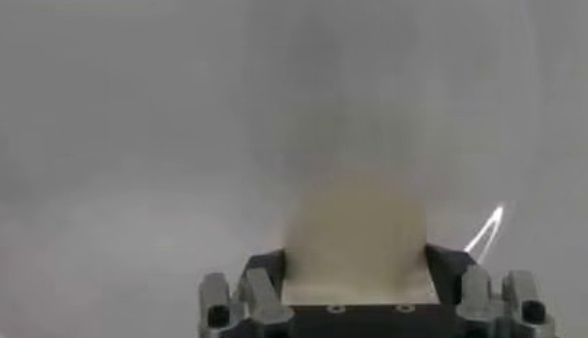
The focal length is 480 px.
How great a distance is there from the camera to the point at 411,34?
0.26m

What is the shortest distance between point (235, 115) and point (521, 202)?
0.19m

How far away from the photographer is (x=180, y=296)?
0.25 m

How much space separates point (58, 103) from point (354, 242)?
0.15 metres

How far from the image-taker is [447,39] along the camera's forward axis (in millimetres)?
267

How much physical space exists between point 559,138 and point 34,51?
0.30 metres

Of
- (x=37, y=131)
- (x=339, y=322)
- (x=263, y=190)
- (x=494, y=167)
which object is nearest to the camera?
(x=339, y=322)

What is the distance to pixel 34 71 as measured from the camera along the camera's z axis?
0.734 ft

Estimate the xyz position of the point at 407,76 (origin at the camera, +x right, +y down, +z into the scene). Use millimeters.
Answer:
(65, -53, 266)

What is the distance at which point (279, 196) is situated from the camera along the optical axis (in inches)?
10.17

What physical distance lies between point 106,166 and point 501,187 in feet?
0.74

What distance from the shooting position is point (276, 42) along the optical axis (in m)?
0.25

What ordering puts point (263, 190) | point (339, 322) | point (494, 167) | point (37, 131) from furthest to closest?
point (494, 167) → point (263, 190) → point (37, 131) → point (339, 322)

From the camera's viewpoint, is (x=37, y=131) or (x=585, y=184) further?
(x=585, y=184)

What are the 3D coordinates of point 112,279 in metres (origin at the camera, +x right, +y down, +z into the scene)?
(-0.087, 0.053, 0.242)

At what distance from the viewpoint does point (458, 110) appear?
0.28 m

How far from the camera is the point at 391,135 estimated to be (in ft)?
0.88

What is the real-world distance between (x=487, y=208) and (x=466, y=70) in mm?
86

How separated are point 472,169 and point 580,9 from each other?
0.427 feet

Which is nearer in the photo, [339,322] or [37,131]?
[339,322]

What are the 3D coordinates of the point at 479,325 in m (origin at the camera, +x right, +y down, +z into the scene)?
(0.060, 0.051, 0.152)

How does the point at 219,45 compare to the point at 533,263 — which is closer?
the point at 219,45

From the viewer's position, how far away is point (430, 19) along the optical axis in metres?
0.26
